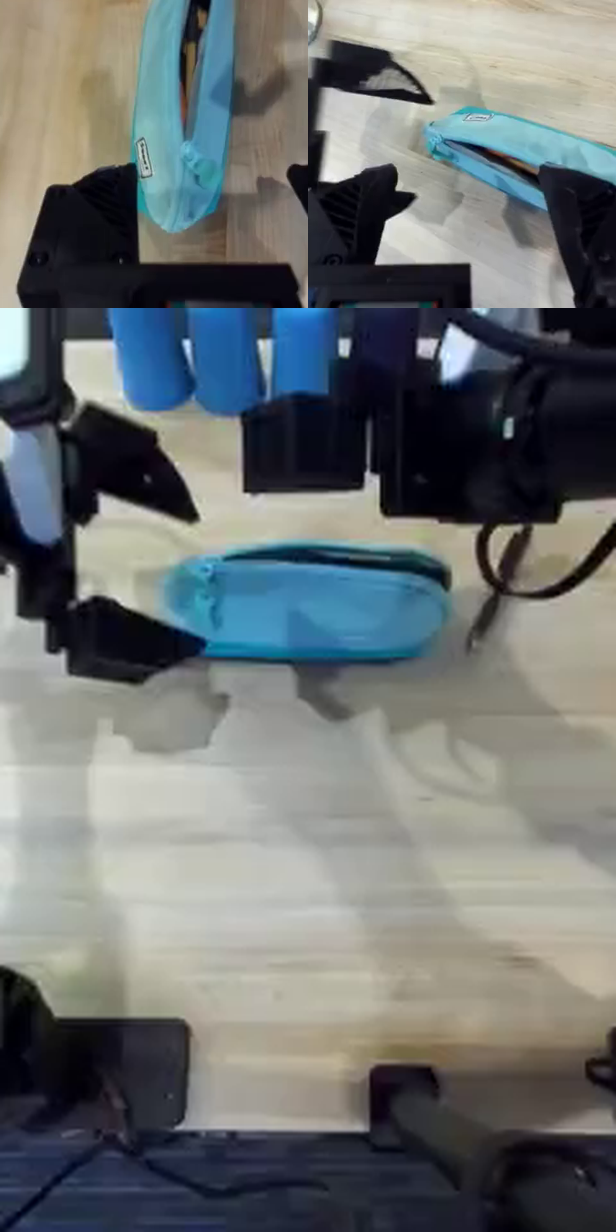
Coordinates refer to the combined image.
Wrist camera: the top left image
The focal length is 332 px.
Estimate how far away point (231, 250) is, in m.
0.288
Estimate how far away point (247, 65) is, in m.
0.319
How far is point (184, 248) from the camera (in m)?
0.295
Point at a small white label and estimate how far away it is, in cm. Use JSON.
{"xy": [144, 158], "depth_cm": 26.4}
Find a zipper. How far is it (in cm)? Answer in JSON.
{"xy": [189, 150], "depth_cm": 21.1}
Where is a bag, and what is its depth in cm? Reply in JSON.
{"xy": [182, 117], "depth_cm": 22.4}
